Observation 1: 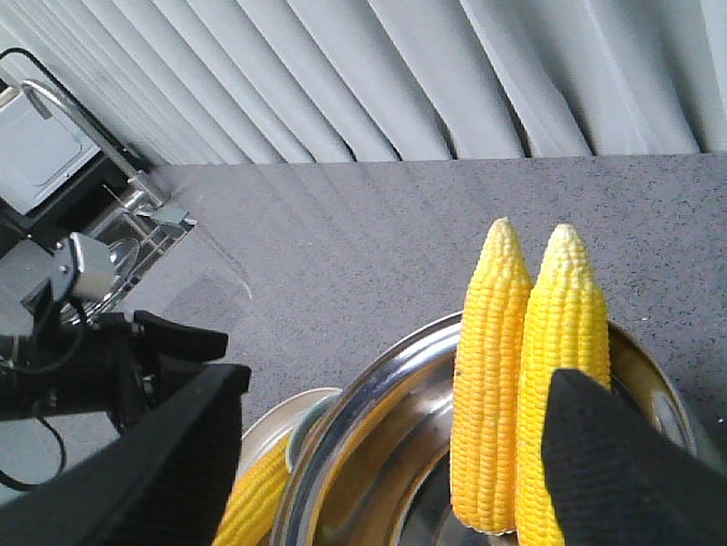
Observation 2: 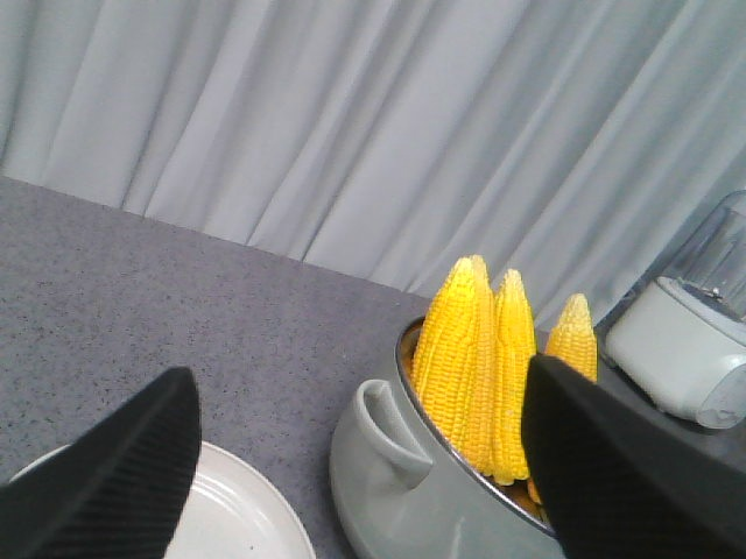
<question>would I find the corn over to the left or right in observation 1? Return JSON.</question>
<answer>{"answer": "right"}</answer>
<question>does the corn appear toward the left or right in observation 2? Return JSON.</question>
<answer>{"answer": "right"}</answer>
